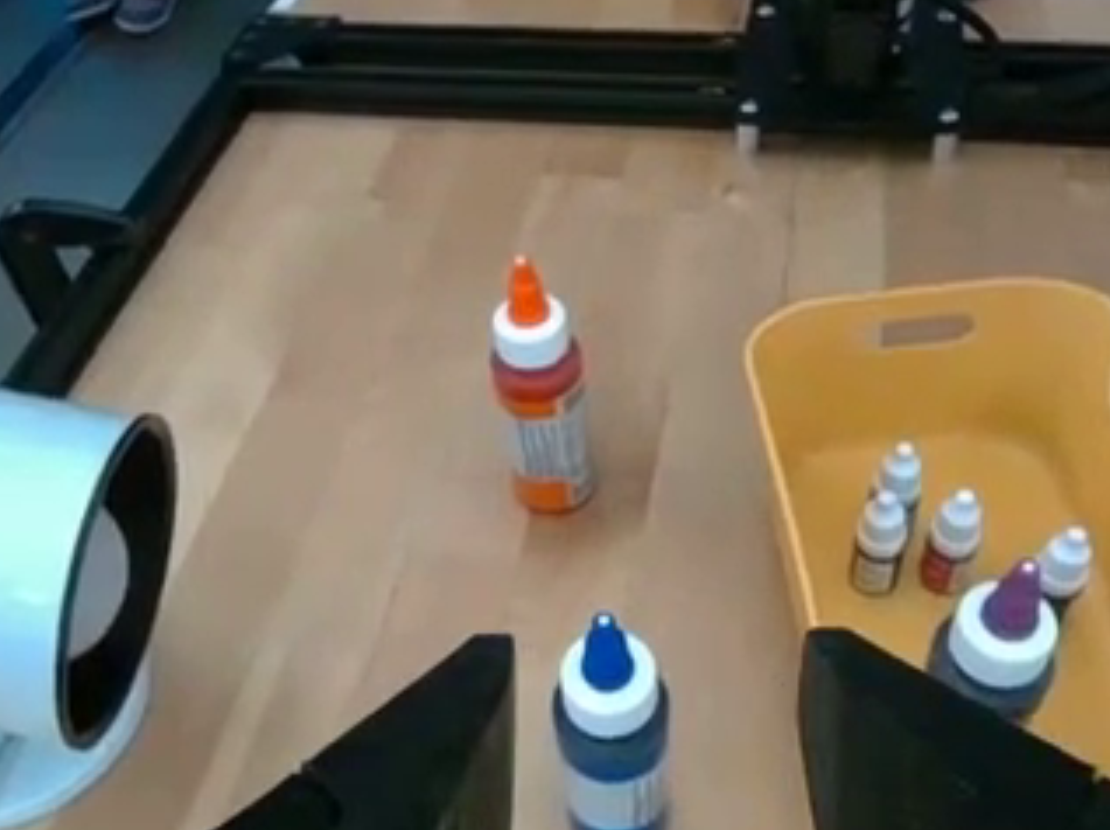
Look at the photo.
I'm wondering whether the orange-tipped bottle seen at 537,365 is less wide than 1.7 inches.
yes
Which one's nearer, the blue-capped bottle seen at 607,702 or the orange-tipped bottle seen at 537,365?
blue-capped bottle
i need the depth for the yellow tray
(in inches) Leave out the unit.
17.9
